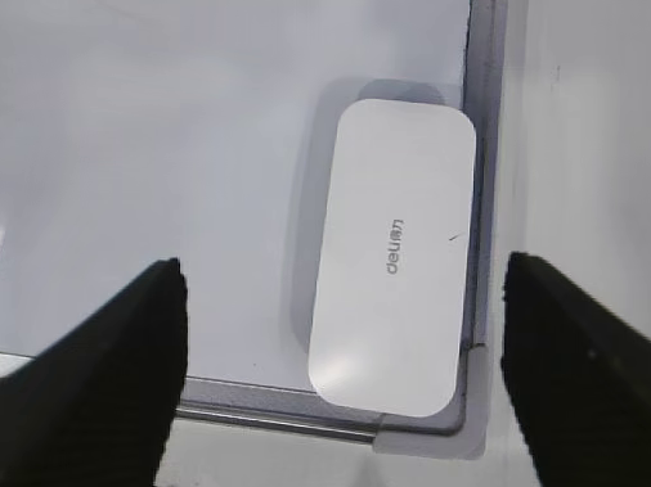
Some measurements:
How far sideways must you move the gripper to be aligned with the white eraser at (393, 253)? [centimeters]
right by 2.3
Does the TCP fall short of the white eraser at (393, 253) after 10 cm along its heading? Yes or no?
yes
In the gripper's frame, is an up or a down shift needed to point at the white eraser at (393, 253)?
down
